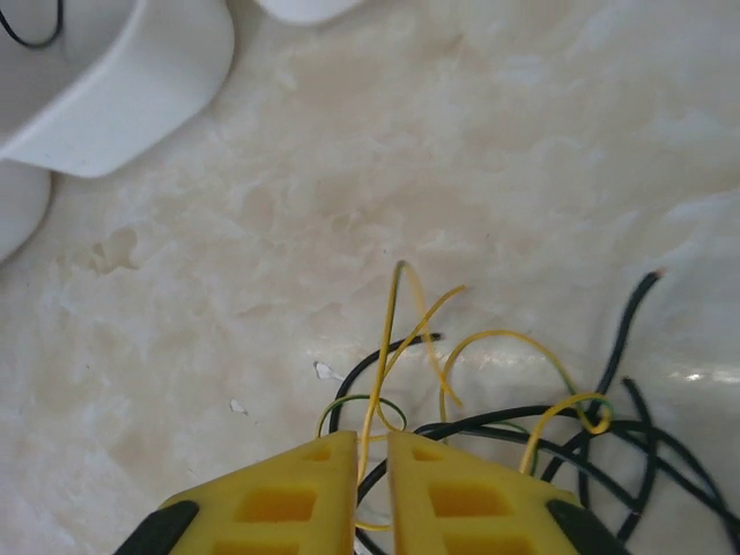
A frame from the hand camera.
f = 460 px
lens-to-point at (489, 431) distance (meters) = 0.165
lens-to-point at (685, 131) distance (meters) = 0.156
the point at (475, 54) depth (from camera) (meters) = 0.191
